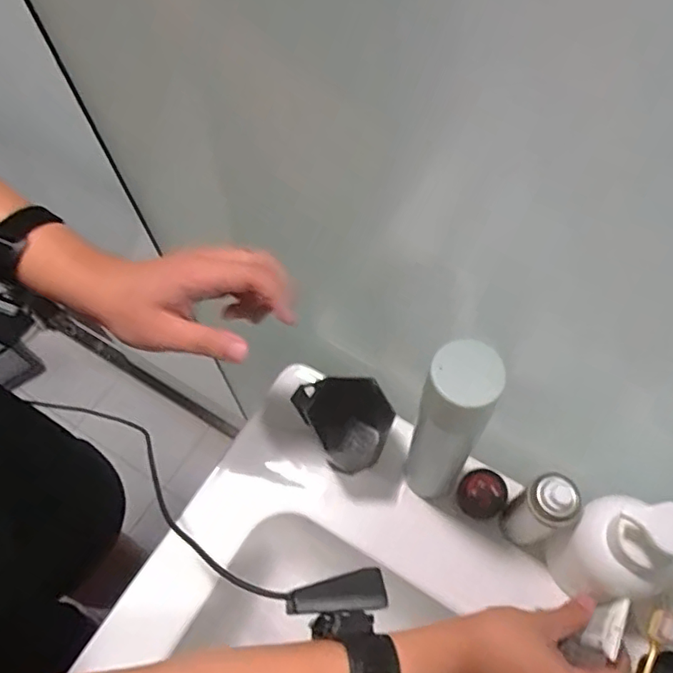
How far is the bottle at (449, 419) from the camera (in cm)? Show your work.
Edges: (483, 342), (415, 493)
Physical size ~ 14.0 cm
Apparent size = sqrt((483 - 415)**2 + (493 - 342)**2) = 166 px
Focal length ~ 570 px
Depth = focal length * physical size / apparent size = 570 * 14.0 / 166 = 48.1 cm
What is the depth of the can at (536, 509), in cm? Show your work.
Edges: (501, 530), (577, 487)
Physical size ~ 7.7 cm
Apparent size = sqrt((577 - 501)**2 + (530 - 487)**2) = 87 px
Depth = focal length * physical size / apparent size = 570 * 7.7 / 87 = 50.4 cm
